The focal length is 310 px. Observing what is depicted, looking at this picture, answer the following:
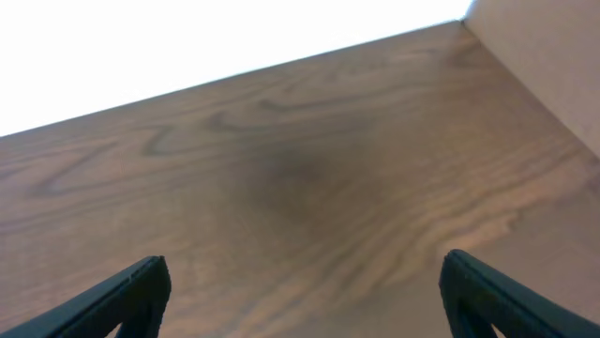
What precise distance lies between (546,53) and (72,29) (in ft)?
2.01

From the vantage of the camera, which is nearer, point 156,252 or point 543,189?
point 156,252

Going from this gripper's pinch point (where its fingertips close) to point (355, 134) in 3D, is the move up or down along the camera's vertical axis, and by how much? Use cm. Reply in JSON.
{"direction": "up", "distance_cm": 8.0}

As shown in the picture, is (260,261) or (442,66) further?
(442,66)

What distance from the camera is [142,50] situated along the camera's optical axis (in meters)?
0.38

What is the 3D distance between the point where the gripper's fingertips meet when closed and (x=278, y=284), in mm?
244

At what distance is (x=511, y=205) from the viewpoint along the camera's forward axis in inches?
14.53

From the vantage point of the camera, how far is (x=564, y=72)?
41.5 cm

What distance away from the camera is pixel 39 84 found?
36.9 centimetres

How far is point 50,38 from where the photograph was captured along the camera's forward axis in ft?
1.08

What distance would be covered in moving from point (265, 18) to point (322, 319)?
375 millimetres

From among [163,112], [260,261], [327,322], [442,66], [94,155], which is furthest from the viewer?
[442,66]

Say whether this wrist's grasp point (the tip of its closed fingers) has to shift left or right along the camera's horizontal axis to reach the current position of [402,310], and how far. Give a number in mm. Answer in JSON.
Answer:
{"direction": "right", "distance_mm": 108}

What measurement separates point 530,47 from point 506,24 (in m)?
0.06

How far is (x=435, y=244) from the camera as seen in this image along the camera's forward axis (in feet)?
1.13

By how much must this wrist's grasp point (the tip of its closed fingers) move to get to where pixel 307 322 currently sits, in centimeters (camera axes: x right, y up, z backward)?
(1.0, -12.0, -20.9)

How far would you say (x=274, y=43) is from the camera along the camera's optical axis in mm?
447

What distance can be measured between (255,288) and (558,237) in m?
0.35

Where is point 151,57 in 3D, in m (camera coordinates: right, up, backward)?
(-0.189, 0.142, -0.391)

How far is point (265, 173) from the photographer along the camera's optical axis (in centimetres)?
38.8

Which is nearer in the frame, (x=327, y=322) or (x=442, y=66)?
(x=327, y=322)

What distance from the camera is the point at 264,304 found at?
0.31 meters

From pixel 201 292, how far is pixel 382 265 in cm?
19.6

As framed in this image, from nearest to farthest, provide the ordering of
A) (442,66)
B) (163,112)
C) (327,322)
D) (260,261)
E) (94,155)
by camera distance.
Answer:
(327,322) → (260,261) → (94,155) → (163,112) → (442,66)

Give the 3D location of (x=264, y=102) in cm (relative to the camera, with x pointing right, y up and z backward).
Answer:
(-4.8, 9.5, -44.7)

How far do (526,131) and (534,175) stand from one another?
7.1 centimetres

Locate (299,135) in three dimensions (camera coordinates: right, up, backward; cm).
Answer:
(0.3, 4.4, -41.8)
